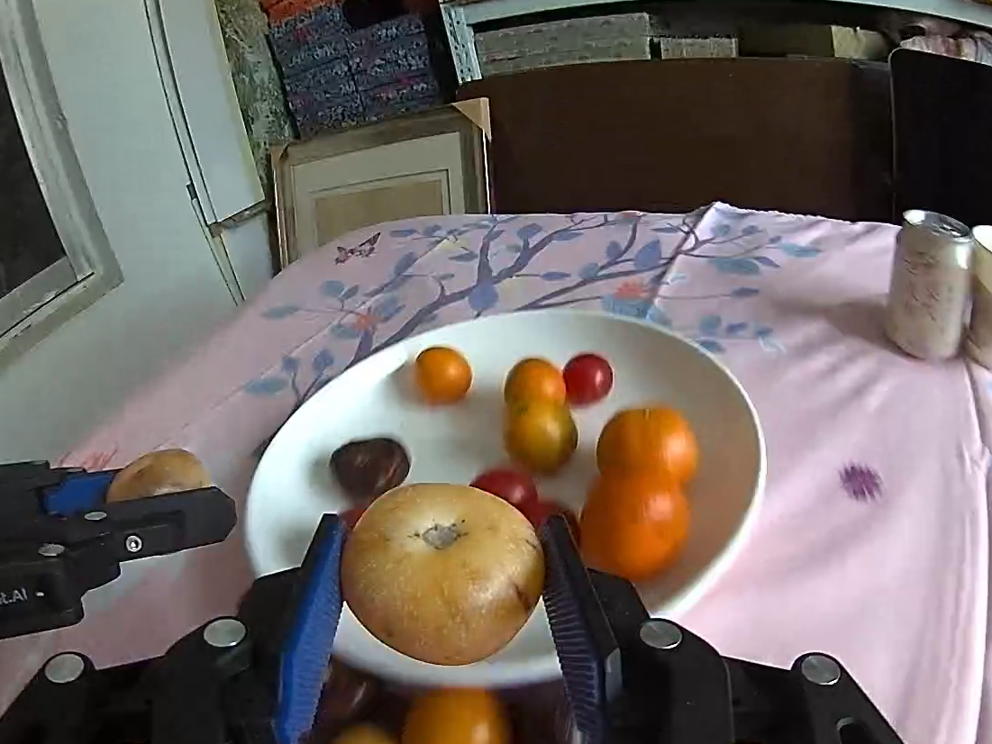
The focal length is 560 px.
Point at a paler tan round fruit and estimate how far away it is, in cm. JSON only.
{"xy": [442, 573], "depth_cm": 10.2}
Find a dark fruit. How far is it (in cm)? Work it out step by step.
Pixel: (370, 465)
Endpoints: (337, 485), (405, 451)
Apparent span = √((405 - 337)² + (485 - 451)²) = 76 px
True span ≈ 4.1 cm
Distance = focal length · true span / apparent span = 560 · 4.1 / 76 = 30.2 cm
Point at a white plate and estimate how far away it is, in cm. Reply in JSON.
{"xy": [731, 397], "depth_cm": 25.0}
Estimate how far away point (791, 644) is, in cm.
17.1
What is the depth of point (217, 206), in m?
1.37
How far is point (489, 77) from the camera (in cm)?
109.6
